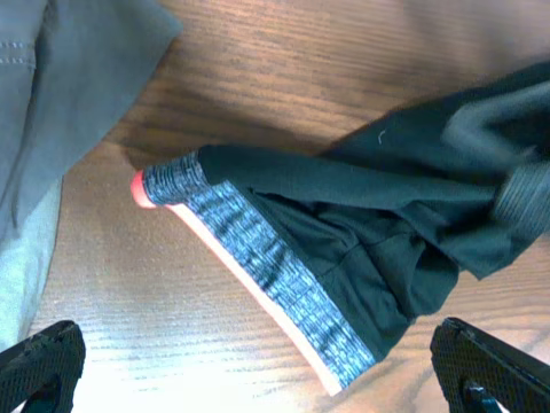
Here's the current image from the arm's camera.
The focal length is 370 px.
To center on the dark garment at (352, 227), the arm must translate right.
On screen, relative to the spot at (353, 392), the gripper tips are higher.
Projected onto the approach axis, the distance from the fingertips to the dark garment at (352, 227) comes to 7.8 in.
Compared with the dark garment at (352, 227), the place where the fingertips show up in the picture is lower.
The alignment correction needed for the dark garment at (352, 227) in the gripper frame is 3.0 in right and 3.1 in down.
